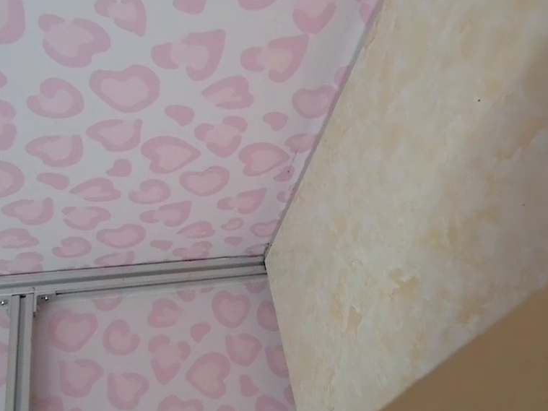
What's the z-distance of the spot at pixel [525, 206] from the camera in inches? 12.7 inches
The spot at pixel [117, 312] is how far from the camera in inches? 34.3 inches
Which is closer to the camera if you compare the spot at pixel [75, 324] and the spot at pixel [27, 180]? the spot at pixel [27, 180]
